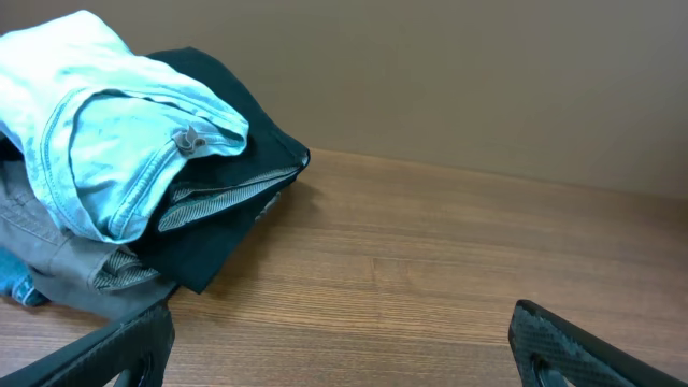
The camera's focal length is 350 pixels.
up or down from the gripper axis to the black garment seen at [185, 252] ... down
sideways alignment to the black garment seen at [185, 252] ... left 12.3 centimeters
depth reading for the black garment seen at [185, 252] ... 27.0 centimeters
